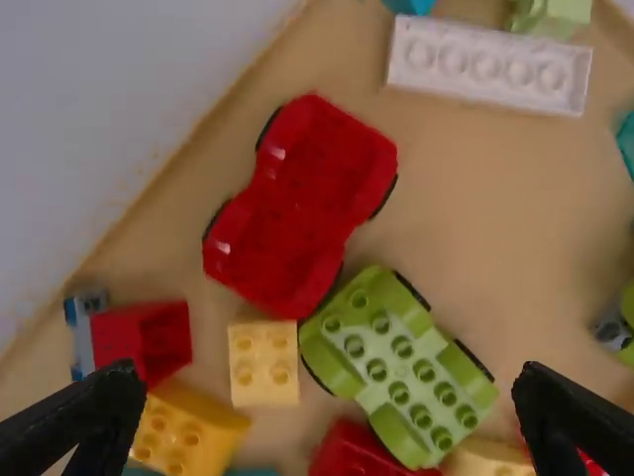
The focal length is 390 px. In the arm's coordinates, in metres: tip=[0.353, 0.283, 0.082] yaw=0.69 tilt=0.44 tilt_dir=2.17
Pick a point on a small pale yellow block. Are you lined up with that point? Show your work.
Small pale yellow block: pixel (264, 362)
Spot straight below the gripper: (318, 311)
Offset right in the image ≈ -0.027 m
Offset up in the image ≈ -0.025 m
Image right, in the arm's axes = (cos(yaw), sin(yaw)) = (cos(0.69), sin(0.69)) = (0.771, 0.637)
Image up, in the arm's axes = (-sin(yaw), cos(yaw)) = (-0.637, 0.771)
Move = offset right × image right + offset up × image up = -0.027 × (0.771, 0.637) + (-0.025) × (-0.637, 0.771) = (-0.005, -0.036) m
New position = tip + move = (0.353, 0.283) + (-0.005, -0.036) = (0.348, 0.247) m
Length of the move = √((-0.005)² + (-0.036)²) = 0.036 m
Lined up (within 0.02 m)? 0.036 ≥ 0.02, so no
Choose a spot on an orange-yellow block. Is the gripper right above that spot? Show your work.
Orange-yellow block: pixel (187, 432)
Spot straight below the gripper: (318, 311)
Offset right in the image ≈ -0.063 m
Offset up in the image ≈ -0.058 m
Image right, in the arm's axes = (cos(yaw), sin(yaw)) = (cos(0.69), sin(0.69)) = (0.771, 0.637)
Image up, in the arm's axes = (-sin(yaw), cos(yaw)) = (-0.637, 0.771)
Move = offset right × image right + offset up × image up = -0.063 × (0.771, 0.637) + (-0.058) × (-0.637, 0.771) = (-0.012, -0.085) m
New position = tip + move = (0.353, 0.283) + (-0.012, -0.085) = (0.341, 0.198) m
Length of the move = √((-0.012)² + (-0.085)²) = 0.086 m
Lined up (within 0.02 m)? 0.086 ≥ 0.02, so no
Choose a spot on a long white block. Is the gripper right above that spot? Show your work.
Long white block: pixel (487, 64)
Spot straight below the gripper: (318, 311)
Offset right in the image ≈ 0.080 m
Offset up in the image ≈ 0.116 m
Image right, in the arm's axes = (cos(yaw), sin(yaw)) = (cos(0.69), sin(0.69)) = (0.771, 0.637)
Image up, in the arm's axes = (-sin(yaw), cos(yaw)) = (-0.637, 0.771)
Move = offset right × image right + offset up × image up = 0.080 × (0.771, 0.637) + 0.116 × (-0.637, 0.771) = (-0.012, 0.140) m
New position = tip + move = (0.353, 0.283) + (-0.012, 0.140) = (0.341, 0.423) m
Length of the move = √((-0.012)² + 0.140²) = 0.141 m
Lined up (within 0.02 m)? 0.141 ≥ 0.02, so no
